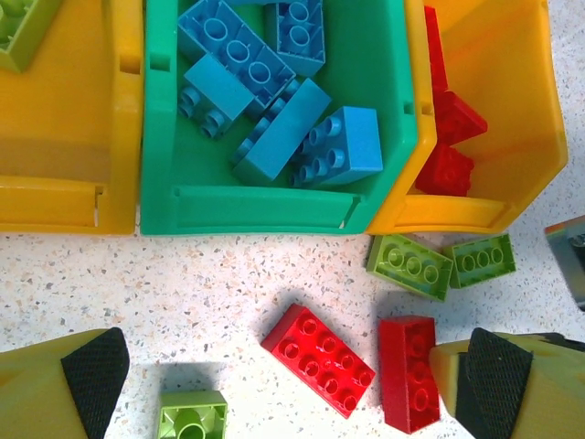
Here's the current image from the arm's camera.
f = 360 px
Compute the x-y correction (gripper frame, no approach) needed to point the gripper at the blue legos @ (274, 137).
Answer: 1.3 cm left and 2.6 cm up.
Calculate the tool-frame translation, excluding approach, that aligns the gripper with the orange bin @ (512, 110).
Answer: 14.5 cm right and 3.0 cm up.
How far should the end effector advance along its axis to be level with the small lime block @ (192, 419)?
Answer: 3.9 cm.
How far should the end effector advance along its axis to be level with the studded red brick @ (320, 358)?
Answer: 7.6 cm.
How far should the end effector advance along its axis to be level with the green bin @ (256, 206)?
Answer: 8.8 cm.
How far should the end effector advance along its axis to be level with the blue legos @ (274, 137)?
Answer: 11.9 cm.
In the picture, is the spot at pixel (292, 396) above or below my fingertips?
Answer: Below.
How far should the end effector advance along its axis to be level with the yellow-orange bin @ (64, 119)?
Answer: 11.3 cm.
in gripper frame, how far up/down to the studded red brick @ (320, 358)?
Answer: 8.9 cm down.
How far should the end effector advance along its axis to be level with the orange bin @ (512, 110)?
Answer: 18.2 cm.
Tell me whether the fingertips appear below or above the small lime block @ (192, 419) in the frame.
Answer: Above.
